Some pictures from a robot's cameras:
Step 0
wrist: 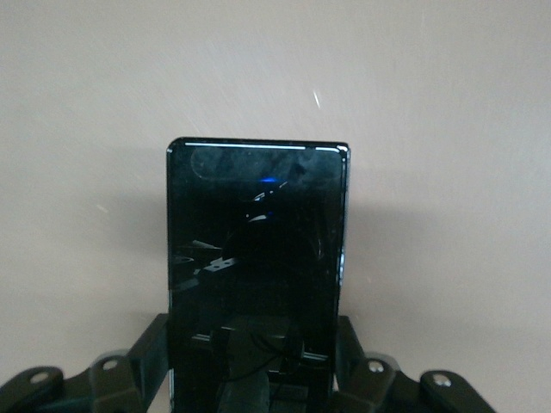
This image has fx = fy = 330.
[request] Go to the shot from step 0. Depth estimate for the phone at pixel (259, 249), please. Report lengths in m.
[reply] Looks like 0.132m.
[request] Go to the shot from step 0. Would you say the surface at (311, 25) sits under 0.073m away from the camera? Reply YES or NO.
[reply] NO.
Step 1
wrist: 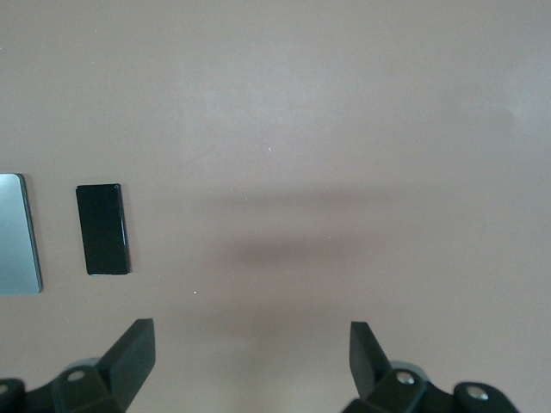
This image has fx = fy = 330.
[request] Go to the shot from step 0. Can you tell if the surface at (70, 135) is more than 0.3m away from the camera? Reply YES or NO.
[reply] NO.
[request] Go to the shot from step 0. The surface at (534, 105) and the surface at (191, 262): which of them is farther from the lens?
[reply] Probably the surface at (534, 105).
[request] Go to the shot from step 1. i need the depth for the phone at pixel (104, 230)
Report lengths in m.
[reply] That's 0.557m.
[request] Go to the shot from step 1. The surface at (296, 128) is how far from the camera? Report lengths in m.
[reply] I'd estimate 0.536m.
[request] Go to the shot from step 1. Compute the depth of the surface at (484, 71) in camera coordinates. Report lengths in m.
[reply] Looks like 0.518m.
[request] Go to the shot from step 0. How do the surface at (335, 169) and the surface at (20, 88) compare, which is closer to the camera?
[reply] I'd say the surface at (335, 169).
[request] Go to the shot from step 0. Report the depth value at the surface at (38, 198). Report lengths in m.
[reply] 0.168m, roughly.
